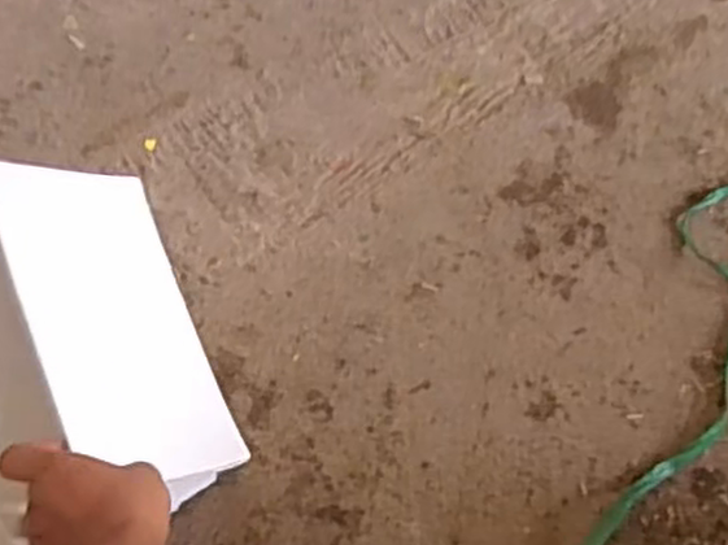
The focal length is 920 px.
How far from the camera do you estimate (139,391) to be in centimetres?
72.8

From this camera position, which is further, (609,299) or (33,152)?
(33,152)

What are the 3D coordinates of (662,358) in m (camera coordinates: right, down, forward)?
(0.256, 0.072, 0.790)

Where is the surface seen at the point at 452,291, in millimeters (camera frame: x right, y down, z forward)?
(80, 15, 831)

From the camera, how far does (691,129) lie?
2.904 feet

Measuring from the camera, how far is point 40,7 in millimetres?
980

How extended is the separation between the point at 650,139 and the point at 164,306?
491mm

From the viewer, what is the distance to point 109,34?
0.967 metres

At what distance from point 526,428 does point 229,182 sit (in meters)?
0.362

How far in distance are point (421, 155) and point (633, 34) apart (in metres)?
0.267

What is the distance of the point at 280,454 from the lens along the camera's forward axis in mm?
772

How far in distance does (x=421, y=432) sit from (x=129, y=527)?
0.284 metres

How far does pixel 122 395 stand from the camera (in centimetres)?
71.7

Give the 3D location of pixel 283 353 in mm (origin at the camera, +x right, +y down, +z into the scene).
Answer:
(-70, 69, 808)

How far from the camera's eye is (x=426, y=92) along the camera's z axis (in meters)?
0.927

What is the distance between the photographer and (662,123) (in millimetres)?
893

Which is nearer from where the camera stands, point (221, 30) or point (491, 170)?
point (491, 170)

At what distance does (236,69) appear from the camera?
94.9 cm

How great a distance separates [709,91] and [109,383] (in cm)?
63.1

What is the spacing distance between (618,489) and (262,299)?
340 millimetres

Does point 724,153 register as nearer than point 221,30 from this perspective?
Yes
